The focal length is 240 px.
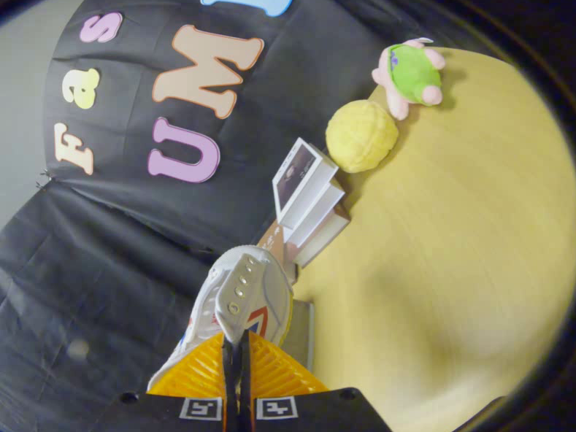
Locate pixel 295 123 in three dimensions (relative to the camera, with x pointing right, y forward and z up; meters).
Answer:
(0.042, 0.844, 0.398)

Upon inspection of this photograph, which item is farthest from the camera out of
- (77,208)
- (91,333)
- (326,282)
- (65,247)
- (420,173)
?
(77,208)

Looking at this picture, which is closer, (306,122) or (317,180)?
(317,180)

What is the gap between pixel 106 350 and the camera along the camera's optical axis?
0.60 m

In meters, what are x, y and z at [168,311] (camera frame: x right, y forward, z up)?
(-0.522, 0.890, -0.486)

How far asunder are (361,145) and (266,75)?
54.0 cm

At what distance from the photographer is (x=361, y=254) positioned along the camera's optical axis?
16.15 inches

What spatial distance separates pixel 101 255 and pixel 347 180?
1.16 m

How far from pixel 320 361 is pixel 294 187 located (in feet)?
1.31

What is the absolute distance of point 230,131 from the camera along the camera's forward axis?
874mm

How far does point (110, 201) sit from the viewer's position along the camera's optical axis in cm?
110.3

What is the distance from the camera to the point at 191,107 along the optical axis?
2.611ft

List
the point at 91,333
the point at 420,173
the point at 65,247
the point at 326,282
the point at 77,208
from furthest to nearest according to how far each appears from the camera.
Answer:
the point at 77,208 → the point at 65,247 → the point at 91,333 → the point at 326,282 → the point at 420,173

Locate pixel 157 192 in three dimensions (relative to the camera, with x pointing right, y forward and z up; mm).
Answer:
(-656, 1089, 155)

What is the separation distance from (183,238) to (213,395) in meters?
1.25

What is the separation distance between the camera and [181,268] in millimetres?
1070

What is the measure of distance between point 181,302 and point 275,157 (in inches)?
33.46

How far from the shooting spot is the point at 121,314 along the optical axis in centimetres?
76.2

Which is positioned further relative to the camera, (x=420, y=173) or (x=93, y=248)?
(x=93, y=248)

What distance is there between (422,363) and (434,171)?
309 mm

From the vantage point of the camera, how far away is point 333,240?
517mm

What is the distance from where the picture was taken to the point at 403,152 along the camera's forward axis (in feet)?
1.38

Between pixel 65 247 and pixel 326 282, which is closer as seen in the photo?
pixel 326 282
